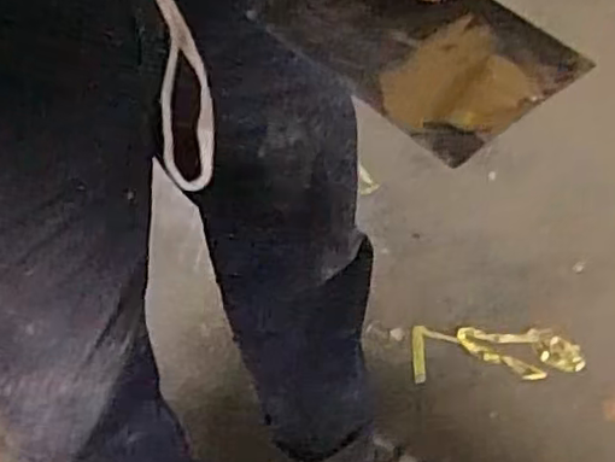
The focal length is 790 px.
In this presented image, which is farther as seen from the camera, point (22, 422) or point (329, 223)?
point (329, 223)

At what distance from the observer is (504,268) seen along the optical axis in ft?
4.16

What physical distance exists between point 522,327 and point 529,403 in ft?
0.39

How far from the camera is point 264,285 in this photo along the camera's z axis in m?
0.82

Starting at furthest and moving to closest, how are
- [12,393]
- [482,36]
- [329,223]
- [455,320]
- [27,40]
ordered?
[455,320] > [329,223] > [12,393] > [27,40] > [482,36]

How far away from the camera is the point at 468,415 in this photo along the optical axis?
110.0 cm

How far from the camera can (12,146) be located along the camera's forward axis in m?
0.59

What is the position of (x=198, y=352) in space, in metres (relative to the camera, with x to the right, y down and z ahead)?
(-0.167, 0.187, 1.228)

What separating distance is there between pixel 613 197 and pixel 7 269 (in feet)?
3.37

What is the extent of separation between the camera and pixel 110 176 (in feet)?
2.10

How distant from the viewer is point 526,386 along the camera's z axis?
111.5 centimetres

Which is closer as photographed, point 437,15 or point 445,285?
point 437,15

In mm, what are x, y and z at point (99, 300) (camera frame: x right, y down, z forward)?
(-173, 58, 671)

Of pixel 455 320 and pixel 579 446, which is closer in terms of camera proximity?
pixel 579 446

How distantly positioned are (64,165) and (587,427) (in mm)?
791

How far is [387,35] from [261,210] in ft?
1.45

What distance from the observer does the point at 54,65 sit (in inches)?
22.87

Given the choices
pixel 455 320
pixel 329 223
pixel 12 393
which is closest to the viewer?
pixel 12 393

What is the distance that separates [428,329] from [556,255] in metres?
0.26

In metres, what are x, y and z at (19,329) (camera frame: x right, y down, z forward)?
(-0.227, 0.078, 0.640)

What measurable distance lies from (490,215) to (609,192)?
0.21m

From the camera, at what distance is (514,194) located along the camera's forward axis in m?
1.36

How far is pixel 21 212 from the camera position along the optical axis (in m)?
0.61
